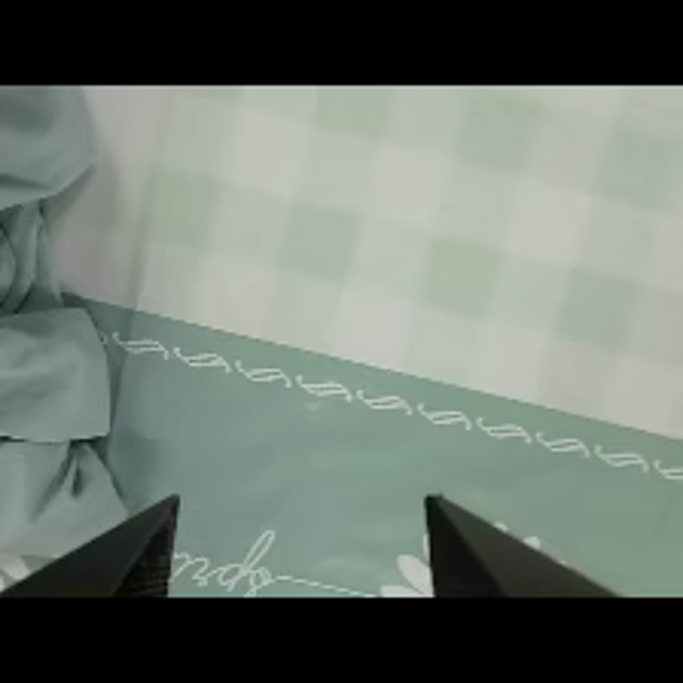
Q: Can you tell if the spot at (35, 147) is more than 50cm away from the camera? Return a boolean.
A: false
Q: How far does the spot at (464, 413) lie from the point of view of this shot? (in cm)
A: 40.4cm
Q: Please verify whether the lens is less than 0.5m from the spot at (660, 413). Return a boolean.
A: true
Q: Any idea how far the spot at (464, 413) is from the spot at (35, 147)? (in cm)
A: 27.8cm
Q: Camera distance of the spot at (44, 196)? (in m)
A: 0.370m
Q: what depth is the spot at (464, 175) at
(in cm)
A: 38.5cm
